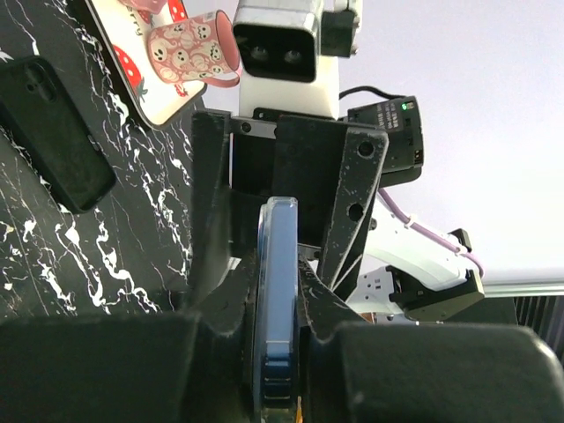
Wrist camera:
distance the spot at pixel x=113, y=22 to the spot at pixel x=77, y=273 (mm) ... 326
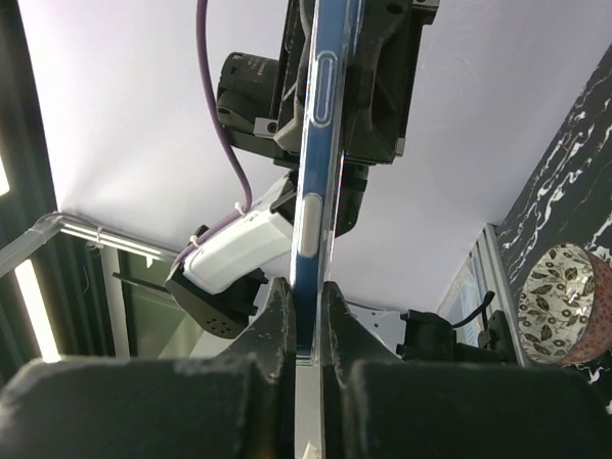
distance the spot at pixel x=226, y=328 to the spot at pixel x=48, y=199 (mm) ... 2575
